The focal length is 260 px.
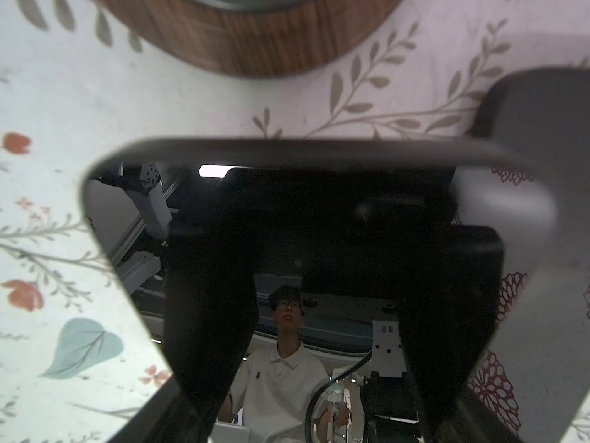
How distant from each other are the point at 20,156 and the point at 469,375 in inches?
5.03

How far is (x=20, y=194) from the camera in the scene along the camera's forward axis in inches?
3.16

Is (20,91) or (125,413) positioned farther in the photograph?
(125,413)

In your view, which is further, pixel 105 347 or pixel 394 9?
pixel 105 347

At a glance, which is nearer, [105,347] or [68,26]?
[68,26]

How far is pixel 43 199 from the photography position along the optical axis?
0.265ft

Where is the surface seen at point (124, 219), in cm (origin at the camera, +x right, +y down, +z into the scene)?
(-5.1, -0.1, 8.2)

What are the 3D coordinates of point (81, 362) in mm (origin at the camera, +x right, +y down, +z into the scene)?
(-77, 48, 103)

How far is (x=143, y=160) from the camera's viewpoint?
7.6cm

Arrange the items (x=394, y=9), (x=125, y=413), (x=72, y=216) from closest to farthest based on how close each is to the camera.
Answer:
(x=394, y=9)
(x=72, y=216)
(x=125, y=413)

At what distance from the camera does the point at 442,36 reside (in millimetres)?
62

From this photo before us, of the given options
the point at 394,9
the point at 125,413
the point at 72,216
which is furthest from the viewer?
the point at 125,413

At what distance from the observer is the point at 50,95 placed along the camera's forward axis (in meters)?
0.071

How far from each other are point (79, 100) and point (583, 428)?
23.8 centimetres

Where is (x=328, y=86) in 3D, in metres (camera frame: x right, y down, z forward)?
(0.009, -0.034, 0.067)

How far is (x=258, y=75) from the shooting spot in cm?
6.5

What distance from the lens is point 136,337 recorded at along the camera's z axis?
99 mm

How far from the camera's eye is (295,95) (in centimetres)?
6.9

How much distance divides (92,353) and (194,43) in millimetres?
105

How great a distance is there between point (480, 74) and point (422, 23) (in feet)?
0.069

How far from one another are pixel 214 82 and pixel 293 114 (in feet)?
0.070

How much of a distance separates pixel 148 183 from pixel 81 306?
0.049 meters

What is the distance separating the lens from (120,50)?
0.218 feet
